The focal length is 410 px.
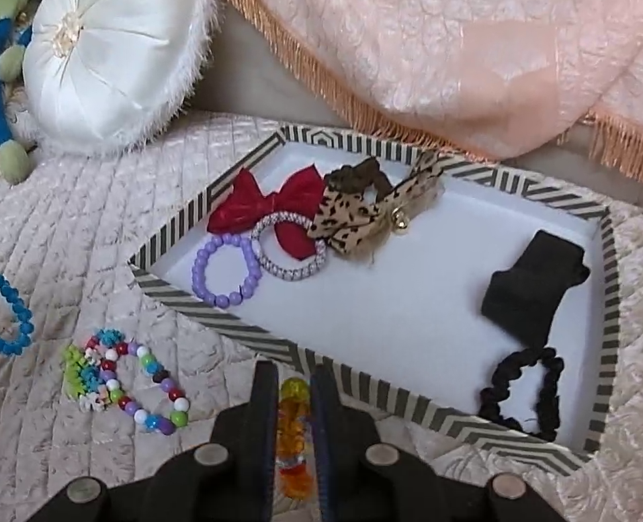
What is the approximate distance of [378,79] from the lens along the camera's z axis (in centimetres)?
38.7

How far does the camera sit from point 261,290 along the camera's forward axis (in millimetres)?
301

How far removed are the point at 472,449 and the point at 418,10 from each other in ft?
1.34

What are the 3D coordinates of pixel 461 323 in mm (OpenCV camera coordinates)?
(96, 42, 267)

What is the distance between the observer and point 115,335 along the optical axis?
10.57 inches

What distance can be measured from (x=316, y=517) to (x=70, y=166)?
0.56 metres

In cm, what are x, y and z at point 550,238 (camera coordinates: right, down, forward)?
(17.8, -1.8, 28.4)

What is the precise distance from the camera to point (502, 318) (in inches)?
9.82

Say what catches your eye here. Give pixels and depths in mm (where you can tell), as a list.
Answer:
- striped tray (605, 307): 238 mm
- multicolour bead bracelet (132, 381)
- amber bead bracelet (293, 438)

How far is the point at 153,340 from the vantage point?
0.28 m

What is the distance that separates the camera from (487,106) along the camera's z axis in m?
0.35

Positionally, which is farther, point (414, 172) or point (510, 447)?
point (414, 172)

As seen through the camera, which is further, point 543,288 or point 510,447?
point 543,288

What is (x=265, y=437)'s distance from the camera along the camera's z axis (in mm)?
82

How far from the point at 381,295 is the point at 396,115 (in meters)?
0.21

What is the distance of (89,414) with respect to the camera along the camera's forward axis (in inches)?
9.03

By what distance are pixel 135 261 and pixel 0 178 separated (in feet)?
1.59

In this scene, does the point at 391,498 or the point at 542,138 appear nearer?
the point at 391,498
